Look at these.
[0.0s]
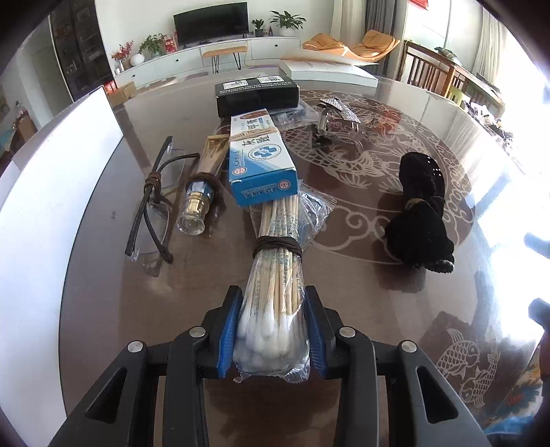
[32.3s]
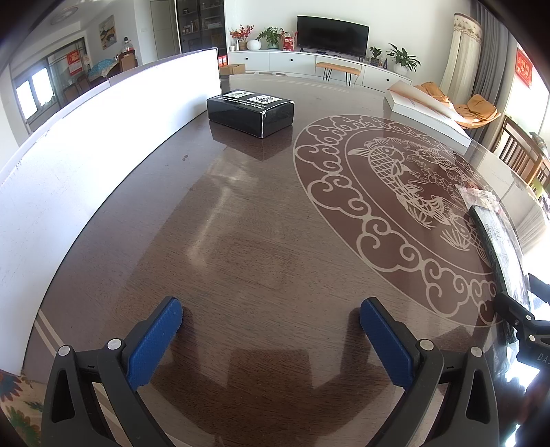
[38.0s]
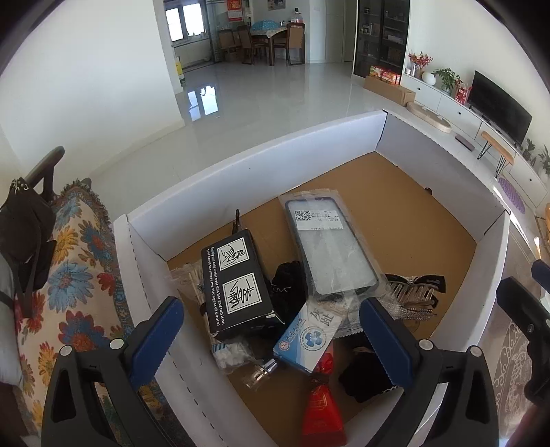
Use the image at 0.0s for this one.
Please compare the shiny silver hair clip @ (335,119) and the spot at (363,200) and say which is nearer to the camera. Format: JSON {"estimate": "spot at (363,200)"}
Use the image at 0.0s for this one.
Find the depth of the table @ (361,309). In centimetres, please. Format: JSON {"estimate_cm": 12.5}
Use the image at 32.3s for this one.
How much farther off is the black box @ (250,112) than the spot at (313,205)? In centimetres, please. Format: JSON {"estimate_cm": 4.0}
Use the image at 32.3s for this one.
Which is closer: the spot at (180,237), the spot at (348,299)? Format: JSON {"estimate": "spot at (348,299)"}
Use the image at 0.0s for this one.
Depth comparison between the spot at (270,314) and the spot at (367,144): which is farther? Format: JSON {"estimate": "spot at (367,144)"}
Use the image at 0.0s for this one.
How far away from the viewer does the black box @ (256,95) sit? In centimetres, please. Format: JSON {"estimate_cm": 21.0}
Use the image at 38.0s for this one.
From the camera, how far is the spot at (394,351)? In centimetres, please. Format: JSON {"estimate_cm": 6.4}
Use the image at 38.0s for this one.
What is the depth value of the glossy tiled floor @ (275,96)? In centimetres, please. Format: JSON {"estimate_cm": 189.4}
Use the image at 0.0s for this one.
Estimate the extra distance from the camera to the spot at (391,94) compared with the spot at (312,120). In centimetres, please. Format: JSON {"estimate_cm": 9.6}
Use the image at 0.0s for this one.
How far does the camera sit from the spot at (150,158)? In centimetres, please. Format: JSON {"estimate_cm": 21.3}
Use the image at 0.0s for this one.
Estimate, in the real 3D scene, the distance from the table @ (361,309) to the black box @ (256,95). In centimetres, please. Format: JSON {"estimate_cm": 24.6}
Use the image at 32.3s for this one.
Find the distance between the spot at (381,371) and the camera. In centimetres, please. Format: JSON {"estimate_cm": 9.1}
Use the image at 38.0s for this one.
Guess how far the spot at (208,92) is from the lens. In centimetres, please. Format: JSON {"estimate_cm": 213.0}
